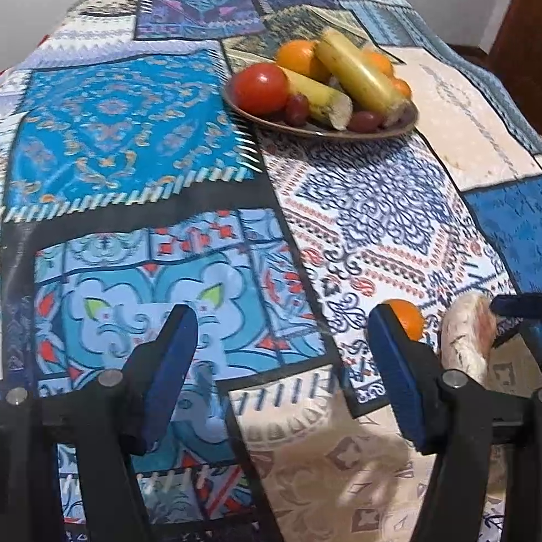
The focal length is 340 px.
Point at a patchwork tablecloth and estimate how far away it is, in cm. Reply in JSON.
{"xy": [128, 127], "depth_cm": 28.0}
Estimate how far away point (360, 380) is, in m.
0.178
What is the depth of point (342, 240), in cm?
24.2
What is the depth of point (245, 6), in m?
0.494
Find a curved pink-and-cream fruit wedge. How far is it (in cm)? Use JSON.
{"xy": [467, 335], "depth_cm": 17.7}
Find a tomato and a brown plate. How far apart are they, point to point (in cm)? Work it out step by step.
Tomato: at (262, 89), depth ≈ 26.7 cm
Brown plate: at (406, 125), depth ≈ 29.3 cm
Gap across the image ≈ 13.2 cm
Depth gap = 29.3 - 26.7 = 2.6 cm
Total distance = √(gap across the image² + depth gap²) = √(13.2² + 2.6²) = 13.5 cm
